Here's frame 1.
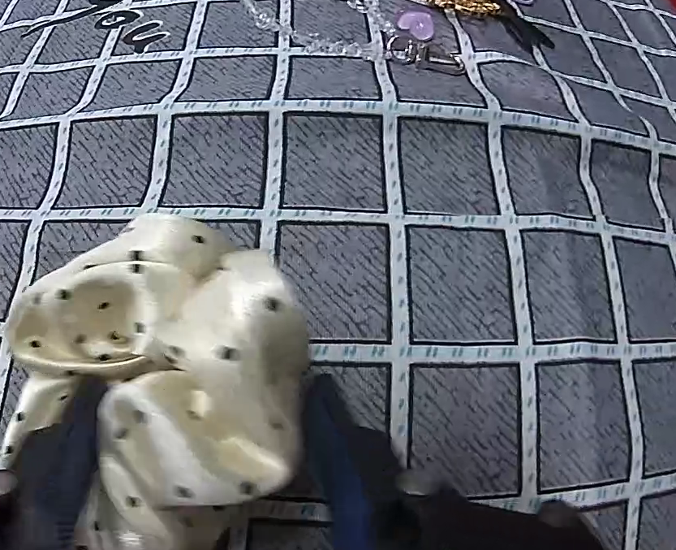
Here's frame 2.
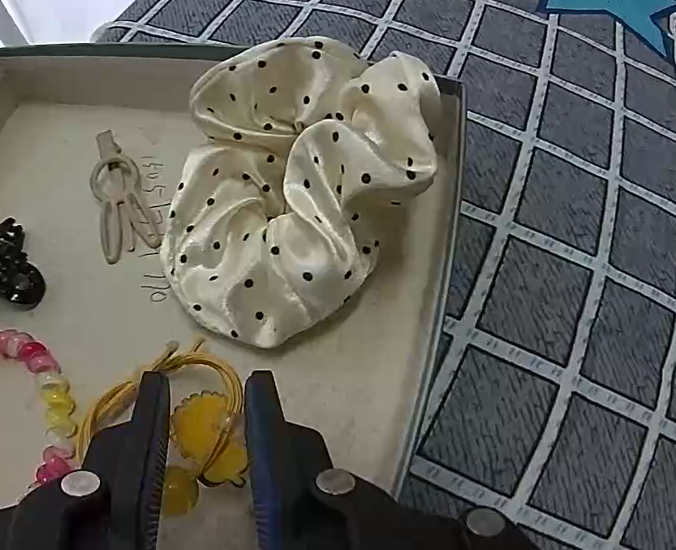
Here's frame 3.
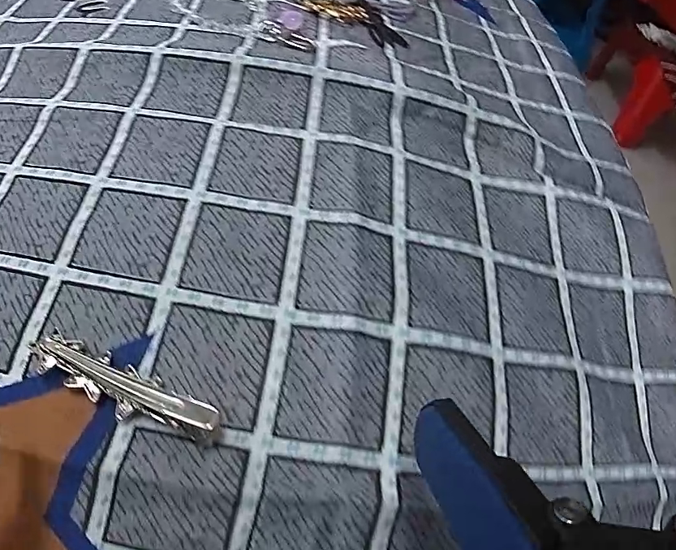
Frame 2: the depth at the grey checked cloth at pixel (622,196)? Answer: 176 mm.
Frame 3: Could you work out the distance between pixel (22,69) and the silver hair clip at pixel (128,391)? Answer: 185 mm.
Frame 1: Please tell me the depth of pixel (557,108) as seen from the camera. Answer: 182 mm.
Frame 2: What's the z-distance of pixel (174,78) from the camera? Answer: 175 mm.
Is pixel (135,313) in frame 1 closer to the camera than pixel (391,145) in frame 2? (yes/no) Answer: Yes.
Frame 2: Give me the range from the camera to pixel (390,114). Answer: 124 mm.
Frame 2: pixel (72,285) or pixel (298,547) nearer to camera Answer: Pixel (298,547).
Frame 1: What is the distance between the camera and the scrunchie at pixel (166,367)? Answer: 87 mm.
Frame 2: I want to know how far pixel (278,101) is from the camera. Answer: 145 mm.
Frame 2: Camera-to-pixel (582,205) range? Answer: 173 mm.
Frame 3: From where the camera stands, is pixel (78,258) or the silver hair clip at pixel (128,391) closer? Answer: The silver hair clip at pixel (128,391).
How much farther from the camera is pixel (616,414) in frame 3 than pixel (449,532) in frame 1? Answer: 102 mm.
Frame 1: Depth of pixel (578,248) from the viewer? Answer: 158 mm.
